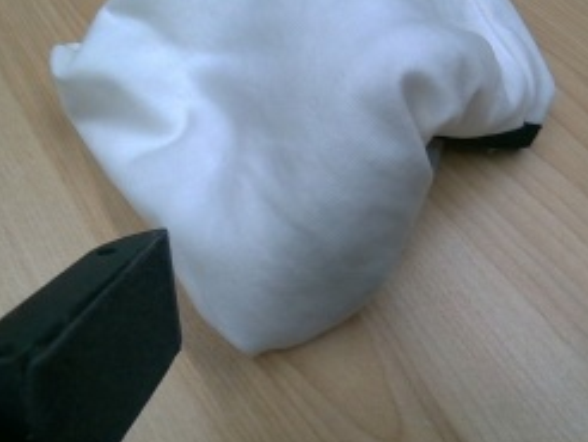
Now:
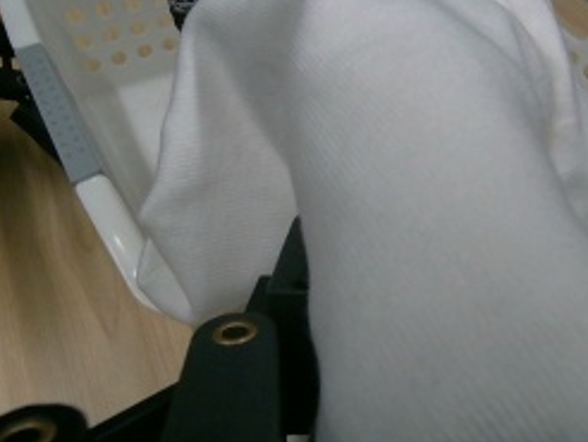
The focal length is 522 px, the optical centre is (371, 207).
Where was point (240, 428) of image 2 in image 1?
on the gripper
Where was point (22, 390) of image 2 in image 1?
out of view
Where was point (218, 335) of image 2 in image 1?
on the gripper
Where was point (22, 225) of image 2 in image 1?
out of view
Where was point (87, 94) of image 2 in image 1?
out of view
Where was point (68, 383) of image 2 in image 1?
out of view
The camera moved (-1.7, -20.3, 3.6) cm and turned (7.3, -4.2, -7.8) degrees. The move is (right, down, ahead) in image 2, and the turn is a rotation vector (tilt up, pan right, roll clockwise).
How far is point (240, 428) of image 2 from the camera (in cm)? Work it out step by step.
In image 1: it moves with the camera, so can't triangulate
Depth ≈ 6.0 cm
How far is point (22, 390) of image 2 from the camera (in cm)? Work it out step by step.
In image 1: out of view, so can't triangulate
Depth ≈ 21.3 cm
